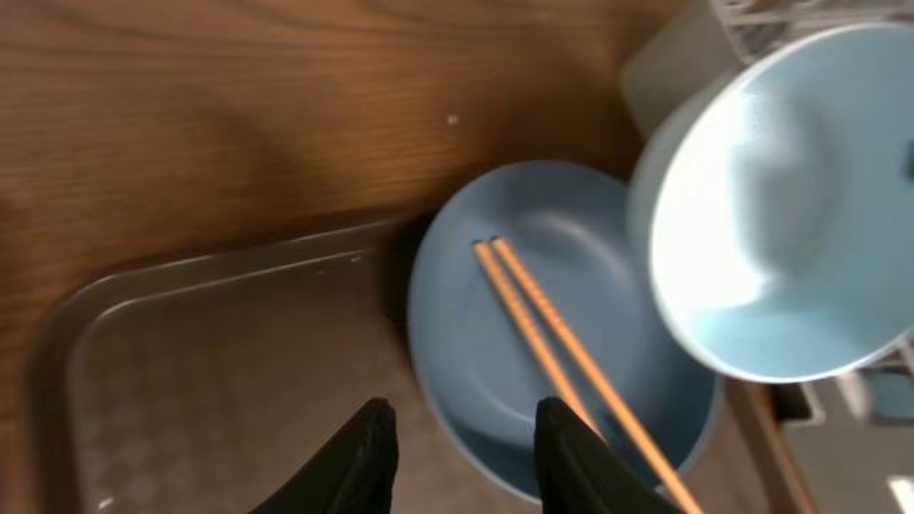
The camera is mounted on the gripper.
fingertips to the light blue cup @ <773, 214> ... Right by 0.13 metres, up by 0.00 metres, forward by 0.11 metres.
the brown tray @ <207, 361> forward distance from tips along the approach axis ... 0.12 metres.
the brown tray @ <207, 361> side relative to gripper (left/right) ... Left.
